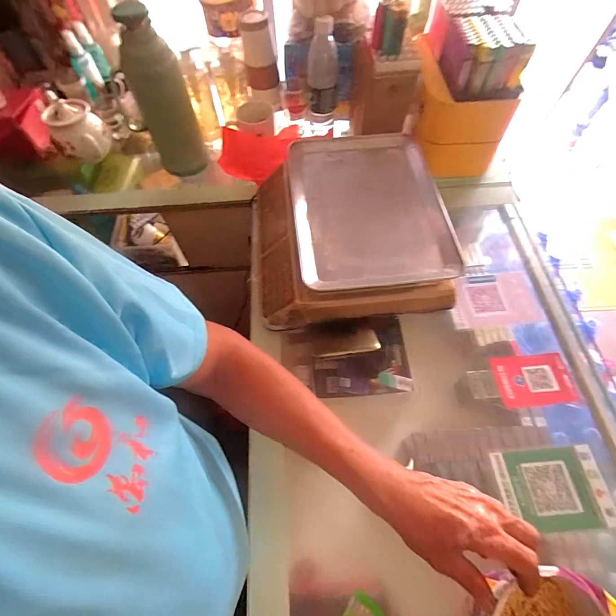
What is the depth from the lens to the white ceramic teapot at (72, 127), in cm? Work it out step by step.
Edges: (51, 102), (103, 160)
Actual size across the view ≈ 16.6 cm
Size in the image = √((103 - 51)² + (160 - 102)²) = 78 px
Focal length ≈ 350 px
Distance = focal length · actual size / size in the image = 350 · 16.6 / 78 = 74.5 cm
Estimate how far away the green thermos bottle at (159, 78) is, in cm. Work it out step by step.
Edges: (122, 1), (198, 174)
Actual size across the view ≈ 34.8 cm
Size in the image = √((198 - 122)² + (174 - 1)²) = 189 px
Distance = focal length · actual size / size in the image = 350 · 34.8 / 189 = 64.4 cm
